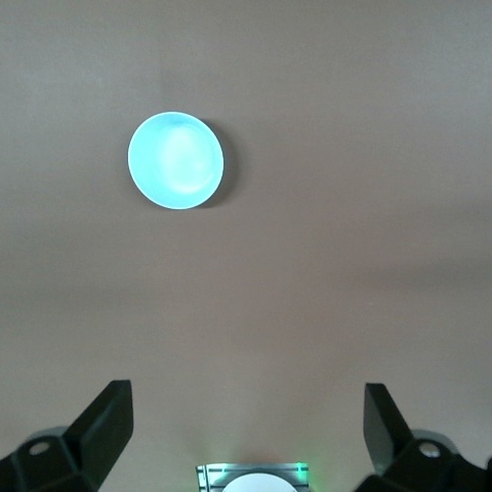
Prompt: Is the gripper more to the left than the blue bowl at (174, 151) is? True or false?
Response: False

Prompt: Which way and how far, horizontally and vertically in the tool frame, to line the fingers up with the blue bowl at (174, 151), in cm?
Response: Left 12.4 cm; up 14.5 cm

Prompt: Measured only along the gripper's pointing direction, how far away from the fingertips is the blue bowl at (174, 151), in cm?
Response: Around 38.8 cm

